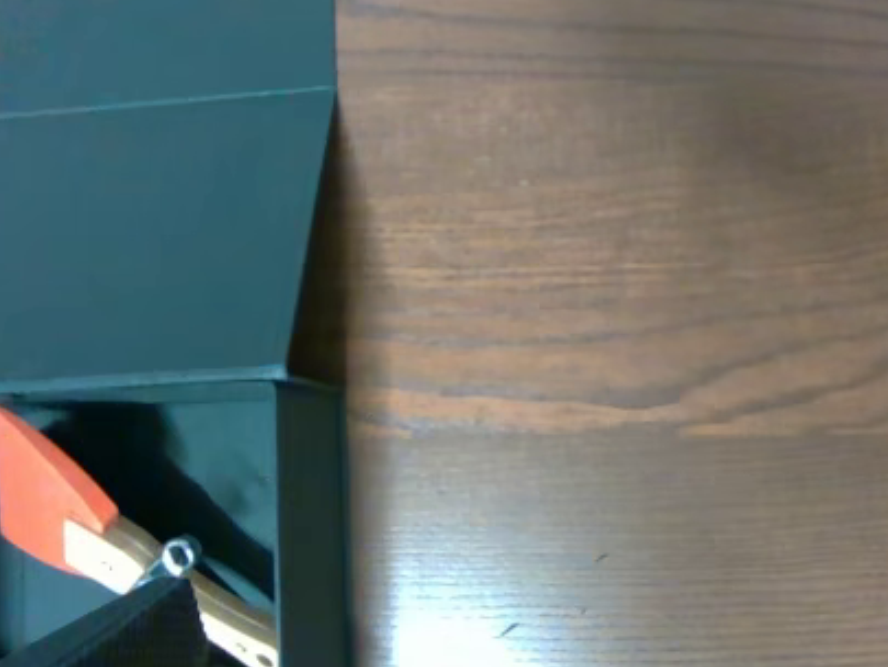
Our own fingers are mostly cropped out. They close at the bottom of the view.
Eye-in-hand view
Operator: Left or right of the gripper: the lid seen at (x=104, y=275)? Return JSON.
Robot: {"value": "left"}
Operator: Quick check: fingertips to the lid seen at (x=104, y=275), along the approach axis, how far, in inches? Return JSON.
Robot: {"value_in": 10}
